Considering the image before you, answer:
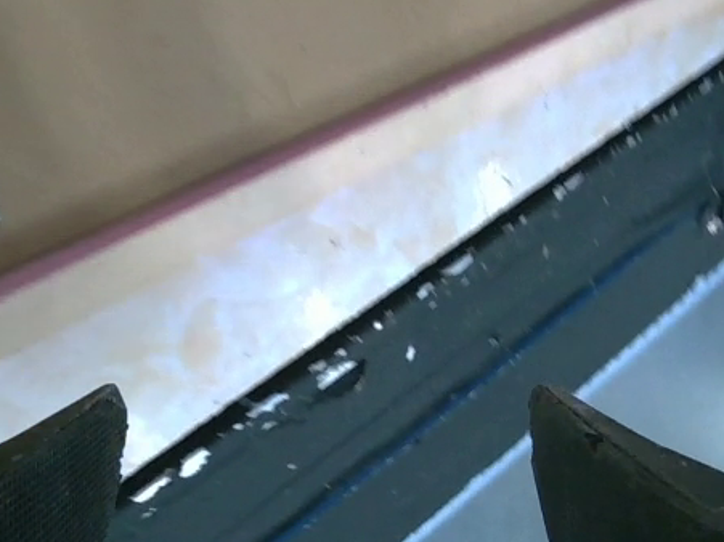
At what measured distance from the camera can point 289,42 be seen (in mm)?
202

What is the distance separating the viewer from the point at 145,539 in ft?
0.753

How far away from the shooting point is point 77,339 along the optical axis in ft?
0.635

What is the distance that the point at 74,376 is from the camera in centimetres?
19.7

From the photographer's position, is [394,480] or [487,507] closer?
[394,480]

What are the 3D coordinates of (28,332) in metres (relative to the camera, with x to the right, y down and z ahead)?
(-0.092, 0.017, 0.184)

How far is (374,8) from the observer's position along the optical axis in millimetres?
215

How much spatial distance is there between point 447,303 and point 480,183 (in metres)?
0.049

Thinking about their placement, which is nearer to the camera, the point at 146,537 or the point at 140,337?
the point at 140,337

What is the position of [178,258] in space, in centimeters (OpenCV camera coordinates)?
(-5.5, -0.4, 20.4)

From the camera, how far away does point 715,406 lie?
46.9 cm

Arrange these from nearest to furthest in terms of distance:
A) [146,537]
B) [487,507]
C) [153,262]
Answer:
[153,262]
[146,537]
[487,507]

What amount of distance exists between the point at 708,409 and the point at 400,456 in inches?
10.84

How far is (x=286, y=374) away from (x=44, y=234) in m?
0.099

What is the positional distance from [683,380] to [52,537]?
0.405m

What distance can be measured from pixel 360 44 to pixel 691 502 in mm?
169

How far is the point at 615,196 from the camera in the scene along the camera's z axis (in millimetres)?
321

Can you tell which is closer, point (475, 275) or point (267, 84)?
point (267, 84)

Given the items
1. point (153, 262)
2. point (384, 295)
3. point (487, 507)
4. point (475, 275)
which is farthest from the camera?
point (487, 507)

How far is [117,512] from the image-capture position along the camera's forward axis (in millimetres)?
220

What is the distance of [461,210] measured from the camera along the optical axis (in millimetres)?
269

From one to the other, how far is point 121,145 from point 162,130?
0.012m

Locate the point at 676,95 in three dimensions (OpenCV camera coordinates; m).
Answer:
(0.144, -0.080, 0.330)
